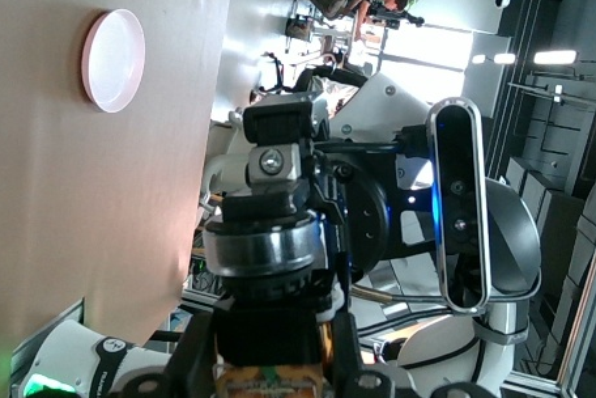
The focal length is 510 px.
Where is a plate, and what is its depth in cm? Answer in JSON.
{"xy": [113, 51], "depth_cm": 89.5}
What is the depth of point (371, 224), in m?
0.273
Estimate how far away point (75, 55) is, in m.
0.811
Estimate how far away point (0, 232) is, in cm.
72.4
